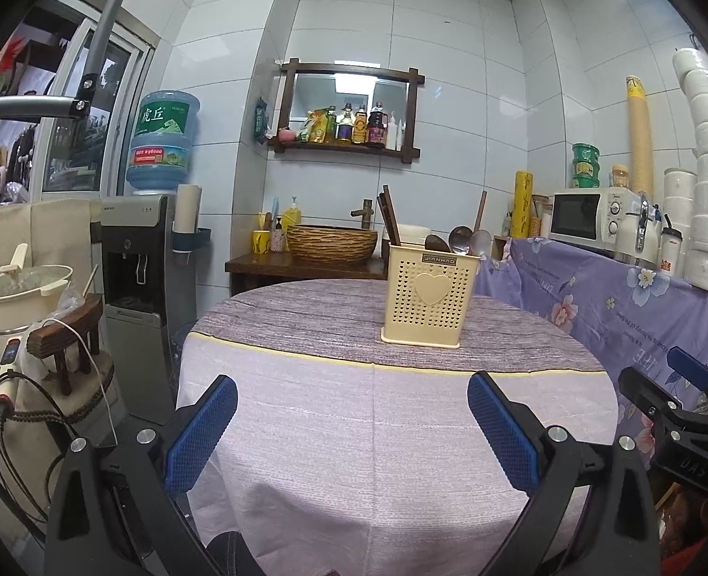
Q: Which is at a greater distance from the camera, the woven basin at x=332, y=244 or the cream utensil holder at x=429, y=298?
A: woven basin
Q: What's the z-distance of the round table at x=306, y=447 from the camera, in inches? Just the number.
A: 8.6
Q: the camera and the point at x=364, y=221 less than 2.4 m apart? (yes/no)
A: Yes.
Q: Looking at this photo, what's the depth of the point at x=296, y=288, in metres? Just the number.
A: 0.717
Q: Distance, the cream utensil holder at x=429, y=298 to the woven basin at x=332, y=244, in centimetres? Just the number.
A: 67.4
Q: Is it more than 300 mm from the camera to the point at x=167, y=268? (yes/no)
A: Yes.
